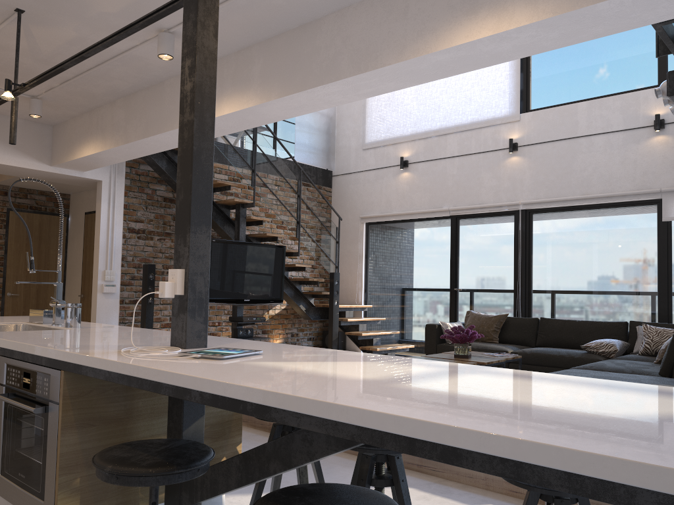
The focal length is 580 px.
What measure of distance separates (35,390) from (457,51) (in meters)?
2.55

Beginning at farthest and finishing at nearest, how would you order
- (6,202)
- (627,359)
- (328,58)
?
(6,202) > (627,359) > (328,58)

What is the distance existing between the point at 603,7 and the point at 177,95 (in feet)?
10.8

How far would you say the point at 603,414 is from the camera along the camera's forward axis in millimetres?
1119

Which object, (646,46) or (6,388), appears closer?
(6,388)

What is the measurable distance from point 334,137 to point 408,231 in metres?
2.19

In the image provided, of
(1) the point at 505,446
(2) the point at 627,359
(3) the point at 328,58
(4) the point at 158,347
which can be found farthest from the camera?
(2) the point at 627,359

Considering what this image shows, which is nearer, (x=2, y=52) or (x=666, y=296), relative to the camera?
(x=2, y=52)

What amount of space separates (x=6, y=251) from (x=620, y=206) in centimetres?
766

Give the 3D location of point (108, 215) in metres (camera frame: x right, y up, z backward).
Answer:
(-2.67, 0.54, -6.80)

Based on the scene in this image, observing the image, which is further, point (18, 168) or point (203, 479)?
point (18, 168)

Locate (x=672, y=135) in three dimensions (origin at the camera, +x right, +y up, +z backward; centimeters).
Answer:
(367, 138, -639)

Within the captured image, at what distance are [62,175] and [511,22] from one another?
5349 millimetres

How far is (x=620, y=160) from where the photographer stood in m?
6.74

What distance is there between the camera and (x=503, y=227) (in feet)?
25.4

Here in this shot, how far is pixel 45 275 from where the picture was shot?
313 inches

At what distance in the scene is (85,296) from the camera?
7.70m

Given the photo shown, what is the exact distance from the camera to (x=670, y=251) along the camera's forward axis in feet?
21.0

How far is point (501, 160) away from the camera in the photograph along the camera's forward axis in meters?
7.72

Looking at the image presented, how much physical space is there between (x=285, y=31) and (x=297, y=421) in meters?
3.27

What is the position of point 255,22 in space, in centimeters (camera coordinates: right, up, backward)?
(-53, 155, -379)

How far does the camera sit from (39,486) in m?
2.10

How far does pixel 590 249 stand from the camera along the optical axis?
699 cm
